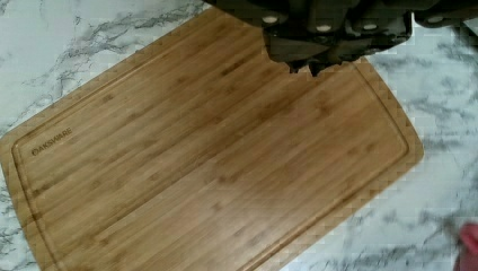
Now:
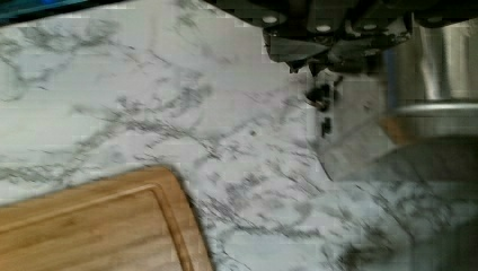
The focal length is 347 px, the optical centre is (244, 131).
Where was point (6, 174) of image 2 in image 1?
[153, 22]
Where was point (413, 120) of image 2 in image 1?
out of view
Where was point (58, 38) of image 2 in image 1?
out of view
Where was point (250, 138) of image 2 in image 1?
out of view
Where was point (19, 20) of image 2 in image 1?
out of view
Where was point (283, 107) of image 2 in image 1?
out of view
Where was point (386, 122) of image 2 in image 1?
out of view
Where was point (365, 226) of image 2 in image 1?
out of view
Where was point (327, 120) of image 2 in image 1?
out of view
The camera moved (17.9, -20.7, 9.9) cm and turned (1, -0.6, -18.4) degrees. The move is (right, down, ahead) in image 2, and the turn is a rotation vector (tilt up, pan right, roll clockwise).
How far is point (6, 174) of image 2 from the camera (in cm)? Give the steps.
Match in image 1: (153, 22)
Lens distortion: small
With the camera's turn undone = (153, 22) rotated by (-1, 0.6, 18.4) degrees = (195, 6)
Disparity in x = 195 - 6 = 189 px
Pixels from centre = 195 - 244 = -49 px
Depth = (focal length * move right - pixels from centre * move ahead) / disparity = (347 * 17.9 - (-49) * 9.9) / 189 = (6211.3 - (-485.1)) / 189 = 6696.4 / 189 = 35.4 cm
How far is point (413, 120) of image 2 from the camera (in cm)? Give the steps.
Match in image 1: out of view, so can't triangulate
Depth by eye: about 21.5 cm
